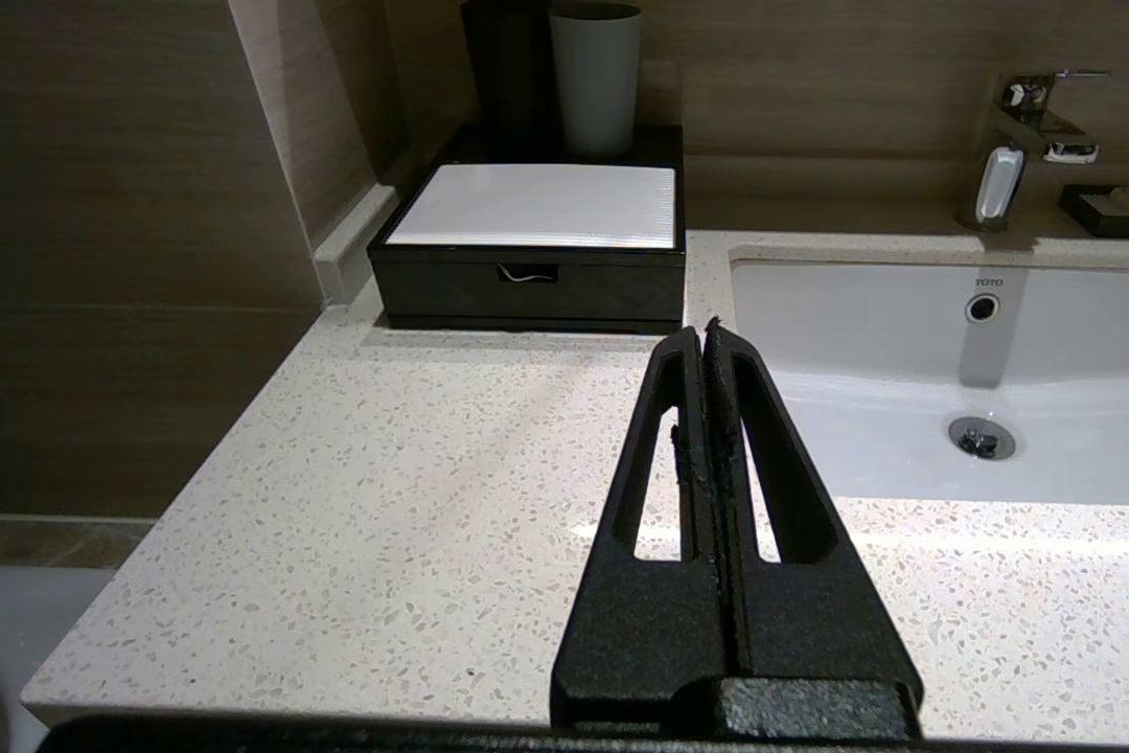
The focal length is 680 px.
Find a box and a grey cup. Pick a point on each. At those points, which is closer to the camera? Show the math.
Box: pixel (530, 283), depth ≈ 46.6 cm
Grey cup: pixel (595, 80), depth ≈ 54.7 cm
Depths: 46.6 < 54.7
Closer to the camera: box
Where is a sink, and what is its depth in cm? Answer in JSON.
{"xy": [1022, 397], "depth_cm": 65.9}
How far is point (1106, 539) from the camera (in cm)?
34.4
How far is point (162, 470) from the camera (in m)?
0.650
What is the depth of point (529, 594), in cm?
31.9
